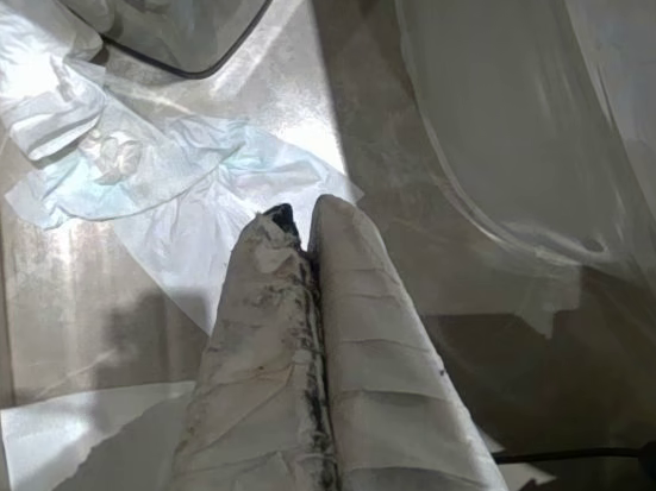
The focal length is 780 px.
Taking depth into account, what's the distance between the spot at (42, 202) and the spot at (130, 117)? Close to 97 mm.
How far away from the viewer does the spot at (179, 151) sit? About 594 mm.
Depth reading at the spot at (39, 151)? The camera is 562 mm from the spot at (39, 151).
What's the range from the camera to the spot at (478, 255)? Around 627 mm.
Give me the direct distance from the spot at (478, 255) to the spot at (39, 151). Looks like 342 mm.
